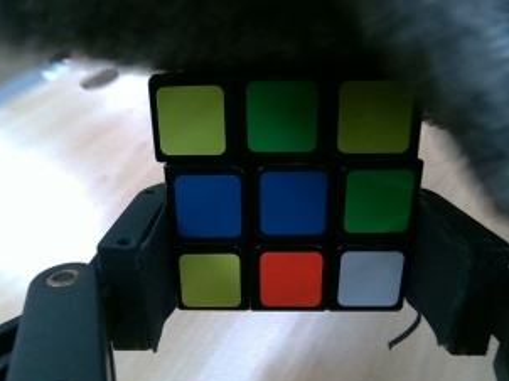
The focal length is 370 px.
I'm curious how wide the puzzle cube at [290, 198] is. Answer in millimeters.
57 millimeters
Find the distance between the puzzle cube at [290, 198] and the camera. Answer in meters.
0.084 meters
